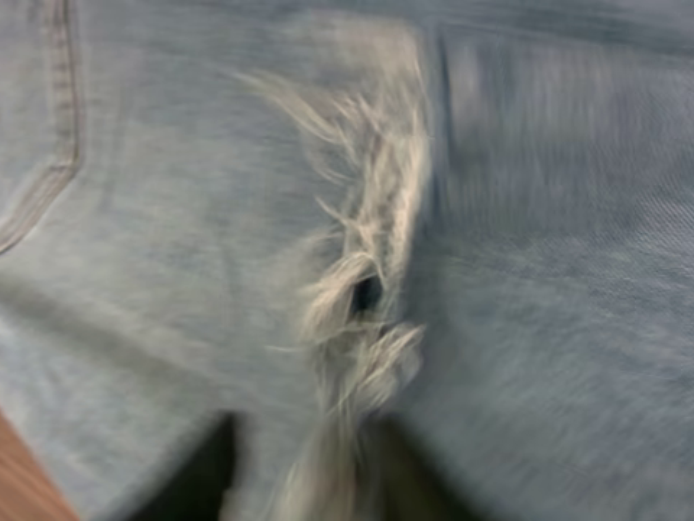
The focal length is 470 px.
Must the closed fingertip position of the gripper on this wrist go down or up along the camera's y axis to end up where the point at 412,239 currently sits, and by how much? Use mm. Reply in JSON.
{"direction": "up", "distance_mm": 40}

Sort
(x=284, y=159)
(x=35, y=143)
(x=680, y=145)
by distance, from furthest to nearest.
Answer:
(x=35, y=143)
(x=284, y=159)
(x=680, y=145)

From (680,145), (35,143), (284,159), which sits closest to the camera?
(680,145)

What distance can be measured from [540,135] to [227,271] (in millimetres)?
91

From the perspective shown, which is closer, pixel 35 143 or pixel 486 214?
pixel 486 214

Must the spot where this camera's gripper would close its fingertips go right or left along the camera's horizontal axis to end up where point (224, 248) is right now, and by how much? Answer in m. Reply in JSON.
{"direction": "left", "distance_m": 0.029}

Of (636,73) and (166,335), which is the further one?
(166,335)

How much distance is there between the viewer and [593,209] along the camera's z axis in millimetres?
114

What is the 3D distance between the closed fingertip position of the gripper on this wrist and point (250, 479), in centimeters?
5.6

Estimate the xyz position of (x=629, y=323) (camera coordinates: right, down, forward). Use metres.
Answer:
(0.067, 0.015, 0.117)

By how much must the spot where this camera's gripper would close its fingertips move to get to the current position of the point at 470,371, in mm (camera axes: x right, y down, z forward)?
(39, -7, 27)

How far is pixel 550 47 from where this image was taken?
4.54 inches

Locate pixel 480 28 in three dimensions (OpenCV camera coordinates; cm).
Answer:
(3.3, -5.8, 12.0)

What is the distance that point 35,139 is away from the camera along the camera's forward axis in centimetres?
15.6

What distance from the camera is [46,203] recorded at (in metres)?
0.16

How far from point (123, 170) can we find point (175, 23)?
5.0 centimetres

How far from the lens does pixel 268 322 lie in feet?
0.44

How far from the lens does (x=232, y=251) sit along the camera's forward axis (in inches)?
5.52

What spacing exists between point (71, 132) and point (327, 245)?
10.0 cm

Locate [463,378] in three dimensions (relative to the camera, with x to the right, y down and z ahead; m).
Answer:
(0.029, 0.030, 0.122)

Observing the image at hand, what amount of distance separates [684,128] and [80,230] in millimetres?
174

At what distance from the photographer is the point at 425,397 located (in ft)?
0.40

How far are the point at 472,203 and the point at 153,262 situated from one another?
99mm

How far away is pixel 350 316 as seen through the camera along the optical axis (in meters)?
0.12

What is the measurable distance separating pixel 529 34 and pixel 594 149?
1.28 inches

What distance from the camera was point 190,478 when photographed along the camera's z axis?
0.207ft

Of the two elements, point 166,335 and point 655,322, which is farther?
point 166,335
